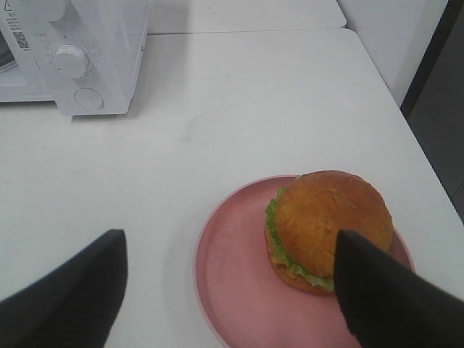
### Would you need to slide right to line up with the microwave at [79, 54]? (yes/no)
no

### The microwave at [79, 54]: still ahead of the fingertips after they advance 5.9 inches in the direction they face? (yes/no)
yes

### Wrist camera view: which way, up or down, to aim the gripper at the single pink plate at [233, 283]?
Shift down.

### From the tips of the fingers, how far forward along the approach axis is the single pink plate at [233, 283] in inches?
Around 7.5 inches to go.

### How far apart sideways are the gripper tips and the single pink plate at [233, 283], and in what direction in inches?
0.2 inches right to line up with the single pink plate at [233, 283].

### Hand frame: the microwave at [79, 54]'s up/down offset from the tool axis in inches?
Shift 1.4 inches up to line up.

